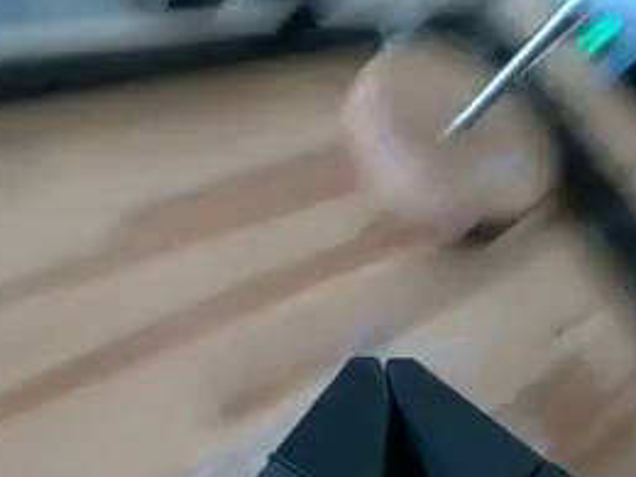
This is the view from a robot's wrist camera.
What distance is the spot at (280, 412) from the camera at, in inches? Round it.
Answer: 14 inches
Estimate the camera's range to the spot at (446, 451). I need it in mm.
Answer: 77 millimetres
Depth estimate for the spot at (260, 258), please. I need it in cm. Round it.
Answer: 40 centimetres
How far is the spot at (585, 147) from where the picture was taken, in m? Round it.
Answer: 0.58 metres
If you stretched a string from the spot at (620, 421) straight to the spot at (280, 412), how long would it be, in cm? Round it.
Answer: 23 centimetres
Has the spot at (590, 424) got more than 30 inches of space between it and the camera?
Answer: No
